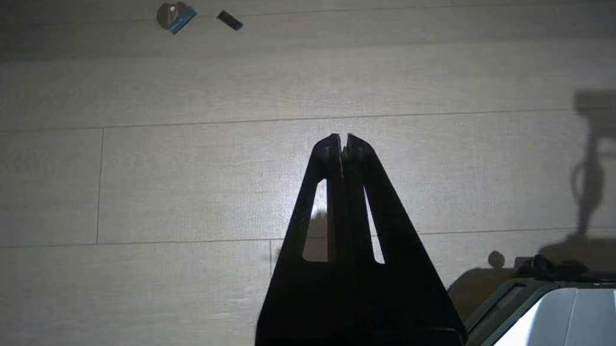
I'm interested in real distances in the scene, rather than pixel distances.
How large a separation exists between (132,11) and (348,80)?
414 millimetres

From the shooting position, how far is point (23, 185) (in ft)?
2.134

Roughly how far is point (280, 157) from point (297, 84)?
0.133 meters

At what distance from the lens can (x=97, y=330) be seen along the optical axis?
0.611 m

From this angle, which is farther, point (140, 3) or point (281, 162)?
point (140, 3)

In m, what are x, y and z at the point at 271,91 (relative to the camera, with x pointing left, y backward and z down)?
(0.063, -0.660, -0.142)

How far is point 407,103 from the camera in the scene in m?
0.651

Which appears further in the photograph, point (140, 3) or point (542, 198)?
point (140, 3)

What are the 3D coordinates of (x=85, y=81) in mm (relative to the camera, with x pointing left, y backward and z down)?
(394, -672, -162)

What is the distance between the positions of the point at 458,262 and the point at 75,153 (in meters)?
0.665

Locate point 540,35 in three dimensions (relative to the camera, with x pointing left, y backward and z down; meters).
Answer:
(-0.408, -0.661, -0.243)

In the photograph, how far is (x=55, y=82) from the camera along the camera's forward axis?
2.210 feet

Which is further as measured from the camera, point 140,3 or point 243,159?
point 140,3

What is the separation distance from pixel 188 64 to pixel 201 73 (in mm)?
29

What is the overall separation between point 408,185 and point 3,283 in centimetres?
68.7

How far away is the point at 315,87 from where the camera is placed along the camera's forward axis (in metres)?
0.659

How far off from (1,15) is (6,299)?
1.674ft

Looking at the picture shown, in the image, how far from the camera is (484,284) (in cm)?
60.5

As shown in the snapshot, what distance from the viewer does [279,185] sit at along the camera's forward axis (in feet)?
2.086

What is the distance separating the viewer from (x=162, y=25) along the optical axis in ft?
2.239

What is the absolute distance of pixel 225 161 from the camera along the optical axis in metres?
0.643
